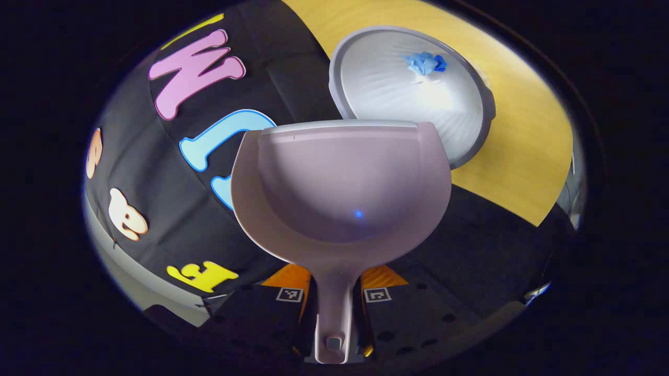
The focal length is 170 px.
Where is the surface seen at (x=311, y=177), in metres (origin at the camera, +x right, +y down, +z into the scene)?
(-0.024, -0.014, 0.155)

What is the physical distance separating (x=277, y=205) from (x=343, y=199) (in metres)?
0.07

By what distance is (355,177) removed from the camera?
152 mm

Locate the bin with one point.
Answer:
(460, 130)

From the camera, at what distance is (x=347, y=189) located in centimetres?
15.3

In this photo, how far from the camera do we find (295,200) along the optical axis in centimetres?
15.7

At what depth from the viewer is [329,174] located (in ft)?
0.50

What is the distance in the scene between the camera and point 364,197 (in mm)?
151

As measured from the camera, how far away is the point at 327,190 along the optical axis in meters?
0.15

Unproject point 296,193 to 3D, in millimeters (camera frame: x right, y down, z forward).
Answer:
(-40, 2, 156)

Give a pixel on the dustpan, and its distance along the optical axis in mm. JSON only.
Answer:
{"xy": [340, 183], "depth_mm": 153}

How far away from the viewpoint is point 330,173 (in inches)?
6.05

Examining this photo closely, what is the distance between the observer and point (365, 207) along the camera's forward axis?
14.9cm
